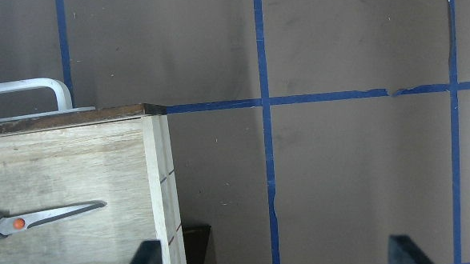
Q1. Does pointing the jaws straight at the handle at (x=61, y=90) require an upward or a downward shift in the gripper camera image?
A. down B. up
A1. B.

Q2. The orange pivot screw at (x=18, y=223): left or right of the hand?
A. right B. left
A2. B.

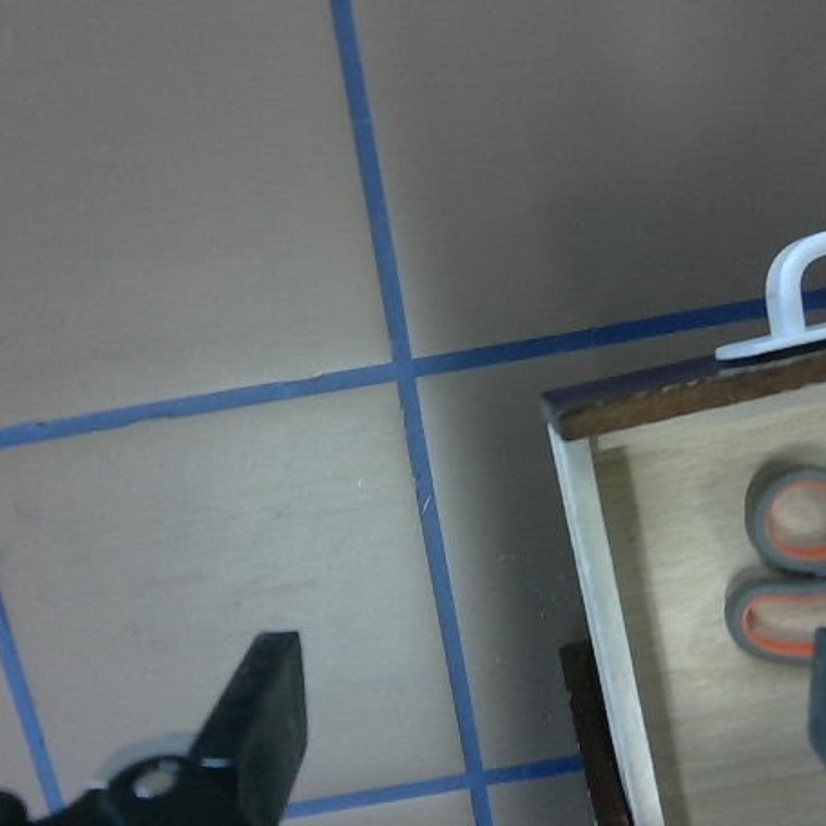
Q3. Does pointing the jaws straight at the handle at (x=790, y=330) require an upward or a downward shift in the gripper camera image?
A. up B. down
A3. A.

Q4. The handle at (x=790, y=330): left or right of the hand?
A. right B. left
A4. A.

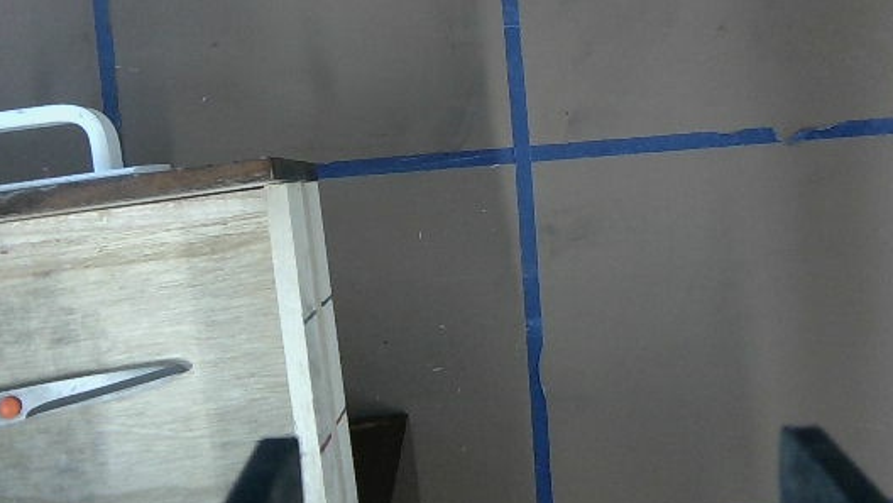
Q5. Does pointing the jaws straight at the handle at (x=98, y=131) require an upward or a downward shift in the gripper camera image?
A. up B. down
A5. A.

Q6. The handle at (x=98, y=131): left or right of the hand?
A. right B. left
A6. B.

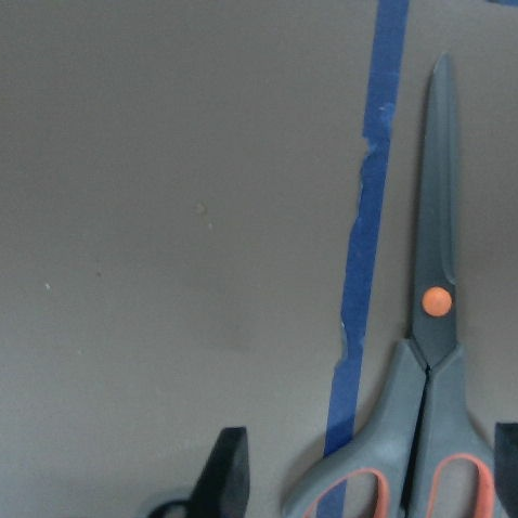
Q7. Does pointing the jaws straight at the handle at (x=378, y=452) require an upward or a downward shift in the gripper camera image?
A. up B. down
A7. B.

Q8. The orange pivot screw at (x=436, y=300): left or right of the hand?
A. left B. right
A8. B.

